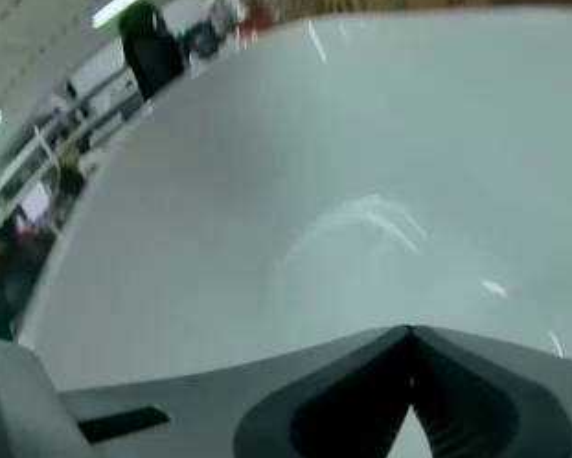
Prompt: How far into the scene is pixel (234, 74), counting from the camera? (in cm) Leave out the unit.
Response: 78.7

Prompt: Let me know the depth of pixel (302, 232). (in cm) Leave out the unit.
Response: 83.3

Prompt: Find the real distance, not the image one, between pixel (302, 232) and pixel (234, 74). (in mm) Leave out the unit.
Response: 502

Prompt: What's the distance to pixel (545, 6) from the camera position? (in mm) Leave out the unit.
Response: 147

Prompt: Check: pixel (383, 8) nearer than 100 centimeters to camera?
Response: yes

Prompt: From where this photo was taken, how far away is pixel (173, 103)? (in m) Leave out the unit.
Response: 0.798

